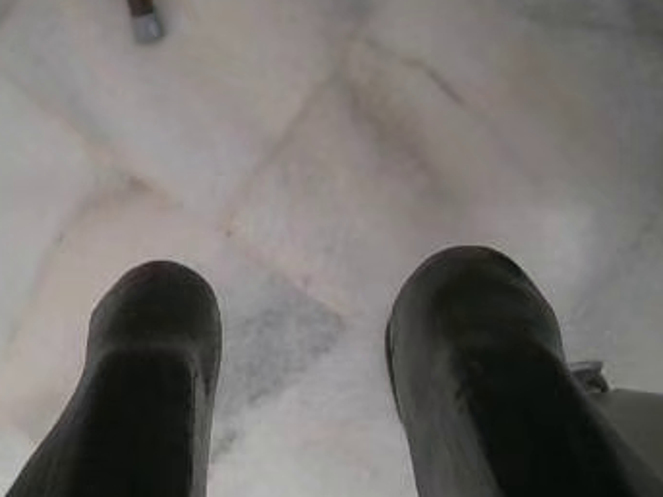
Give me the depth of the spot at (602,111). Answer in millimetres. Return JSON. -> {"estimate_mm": 636}
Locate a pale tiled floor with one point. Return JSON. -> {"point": [265, 95]}
